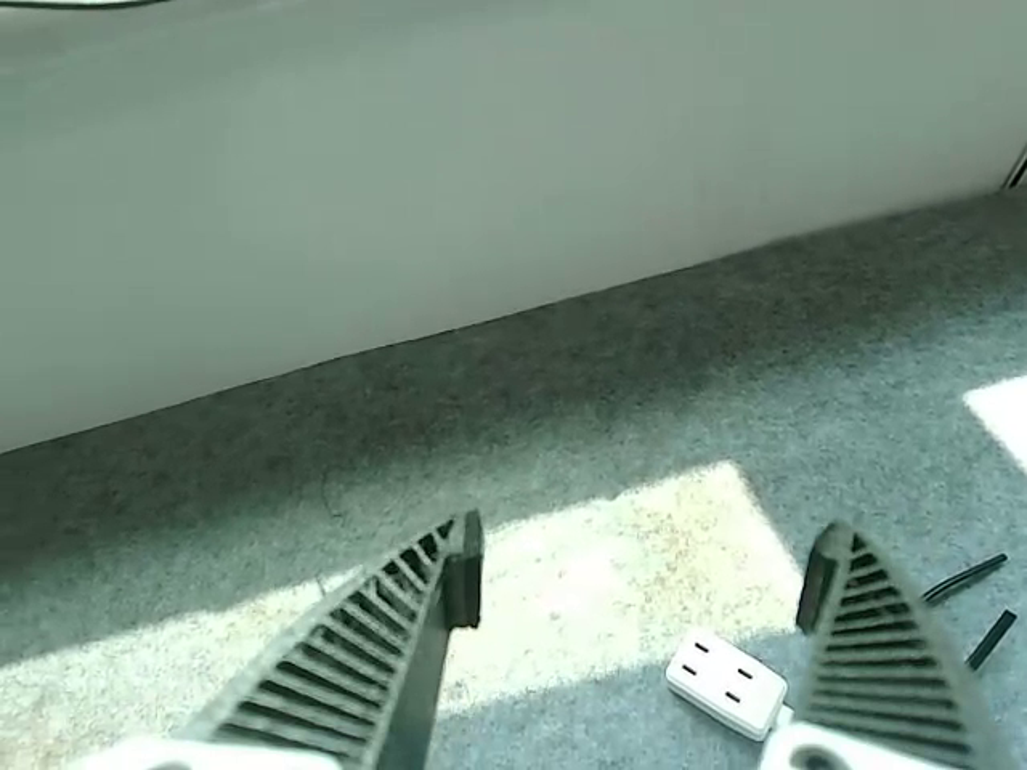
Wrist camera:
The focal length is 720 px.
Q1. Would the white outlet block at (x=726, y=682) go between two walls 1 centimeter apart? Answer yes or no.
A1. no

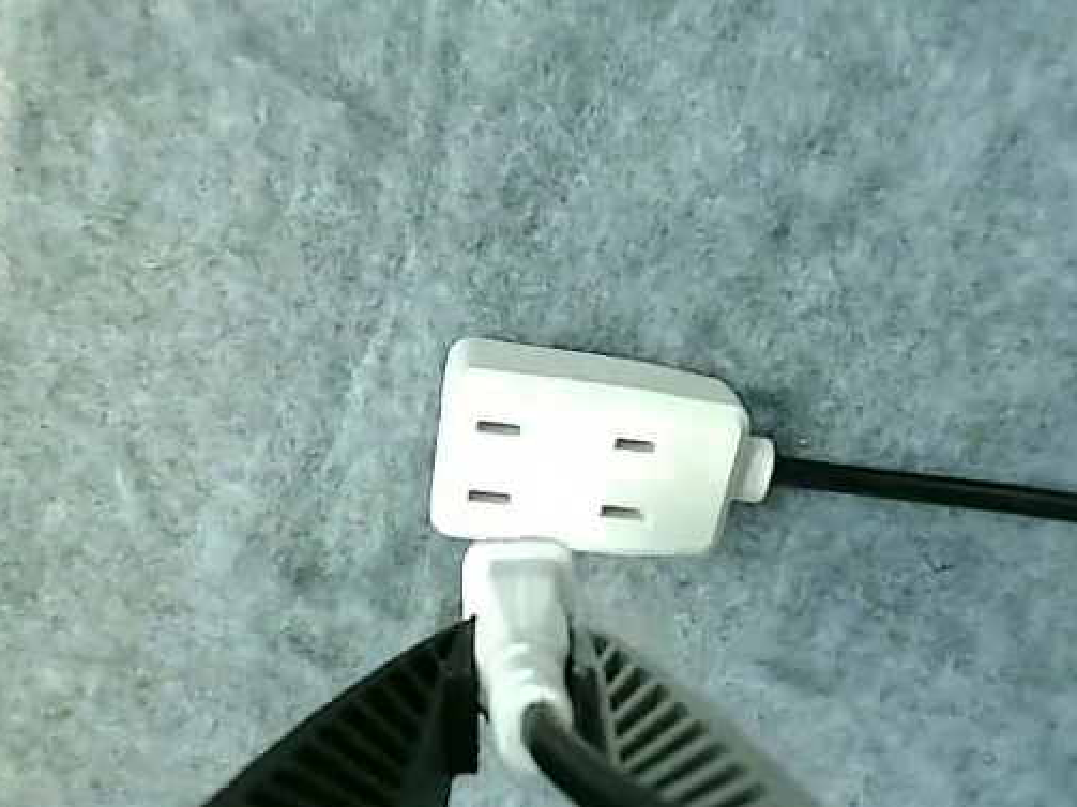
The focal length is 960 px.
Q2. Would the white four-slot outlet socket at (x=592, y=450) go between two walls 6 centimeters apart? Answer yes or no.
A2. yes

